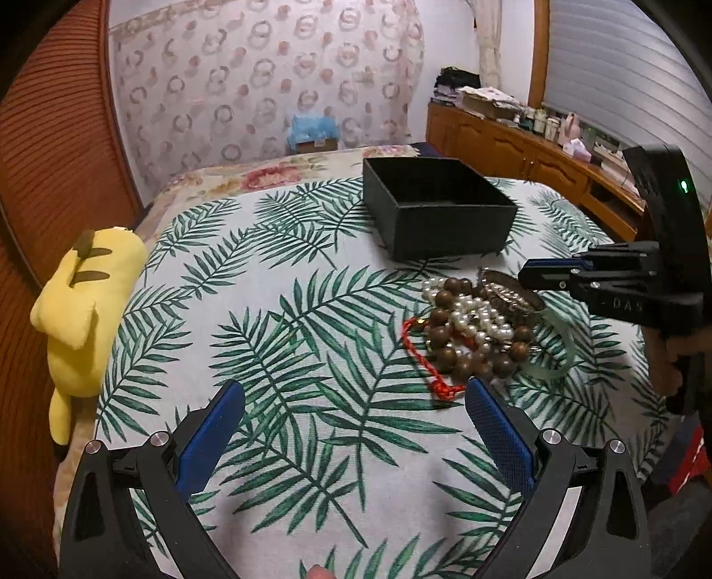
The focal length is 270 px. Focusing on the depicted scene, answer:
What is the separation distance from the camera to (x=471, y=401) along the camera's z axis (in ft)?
0.347

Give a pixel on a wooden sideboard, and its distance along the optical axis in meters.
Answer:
[534,161], 1.125 meters

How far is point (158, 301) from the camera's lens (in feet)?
0.703

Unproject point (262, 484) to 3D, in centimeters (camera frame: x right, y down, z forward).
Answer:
(-5.2, 10.1, 12.2)

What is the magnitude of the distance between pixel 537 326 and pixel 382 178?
23.4cm

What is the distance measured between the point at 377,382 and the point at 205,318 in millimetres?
147

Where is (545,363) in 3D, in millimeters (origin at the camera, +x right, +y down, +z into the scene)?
(147, 47, 172)

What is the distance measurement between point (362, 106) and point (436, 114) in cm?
60.6

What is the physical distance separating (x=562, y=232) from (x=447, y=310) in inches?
11.18

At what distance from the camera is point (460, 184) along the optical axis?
0.308m

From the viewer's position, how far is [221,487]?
0.118 metres

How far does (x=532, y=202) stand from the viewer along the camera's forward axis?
35.8 cm

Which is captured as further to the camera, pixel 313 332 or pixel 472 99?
pixel 472 99

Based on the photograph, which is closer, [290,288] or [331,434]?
[331,434]

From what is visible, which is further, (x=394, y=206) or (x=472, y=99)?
(x=472, y=99)

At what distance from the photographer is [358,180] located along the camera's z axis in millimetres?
362

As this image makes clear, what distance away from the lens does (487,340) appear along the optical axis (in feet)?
0.528

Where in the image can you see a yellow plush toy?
(84, 307)

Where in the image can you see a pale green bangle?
(556,351)

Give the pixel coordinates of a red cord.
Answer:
(423, 356)

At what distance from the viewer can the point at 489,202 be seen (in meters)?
0.262
